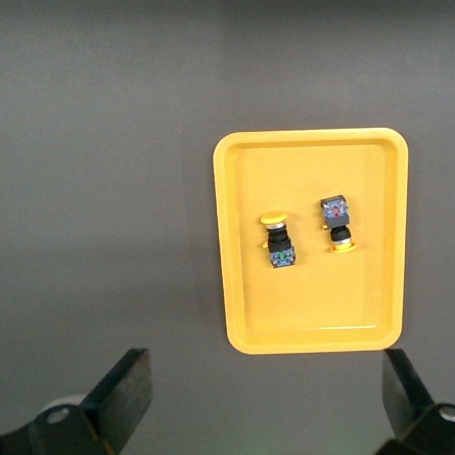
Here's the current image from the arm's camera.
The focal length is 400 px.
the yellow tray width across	264 millimetres.
